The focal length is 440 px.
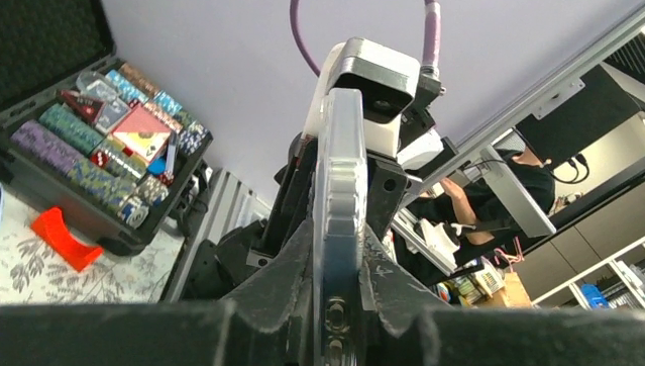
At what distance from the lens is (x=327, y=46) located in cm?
75.6

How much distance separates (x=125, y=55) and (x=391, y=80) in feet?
2.27

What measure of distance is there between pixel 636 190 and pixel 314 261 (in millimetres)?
4960

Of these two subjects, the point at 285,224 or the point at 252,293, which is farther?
the point at 285,224

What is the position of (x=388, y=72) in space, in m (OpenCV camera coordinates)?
(0.034, -0.057, 0.221)

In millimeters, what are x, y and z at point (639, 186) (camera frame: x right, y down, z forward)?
(3070, 36, 4018)

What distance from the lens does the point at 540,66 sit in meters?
0.77

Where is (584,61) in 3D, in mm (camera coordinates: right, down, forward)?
(467, -216, 741)

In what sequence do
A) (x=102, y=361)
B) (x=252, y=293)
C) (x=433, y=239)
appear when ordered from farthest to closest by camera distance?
(x=433, y=239) → (x=252, y=293) → (x=102, y=361)

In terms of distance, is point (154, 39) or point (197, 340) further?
point (154, 39)

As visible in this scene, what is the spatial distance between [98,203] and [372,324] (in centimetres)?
53.9

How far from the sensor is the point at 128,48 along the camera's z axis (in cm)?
76.6

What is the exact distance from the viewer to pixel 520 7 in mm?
712

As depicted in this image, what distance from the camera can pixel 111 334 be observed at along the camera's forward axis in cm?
3.4

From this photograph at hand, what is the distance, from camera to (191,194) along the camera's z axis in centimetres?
71.5

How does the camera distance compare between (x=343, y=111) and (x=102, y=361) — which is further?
(x=343, y=111)

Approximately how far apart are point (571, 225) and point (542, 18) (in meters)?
4.11

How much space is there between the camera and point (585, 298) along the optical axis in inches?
146.63

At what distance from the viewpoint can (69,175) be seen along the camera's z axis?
522 mm

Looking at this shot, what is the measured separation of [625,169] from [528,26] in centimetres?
421.3

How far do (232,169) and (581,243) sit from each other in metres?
4.23

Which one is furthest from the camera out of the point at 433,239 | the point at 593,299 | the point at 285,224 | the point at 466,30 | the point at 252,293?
the point at 593,299

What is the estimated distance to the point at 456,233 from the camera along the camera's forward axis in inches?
63.36
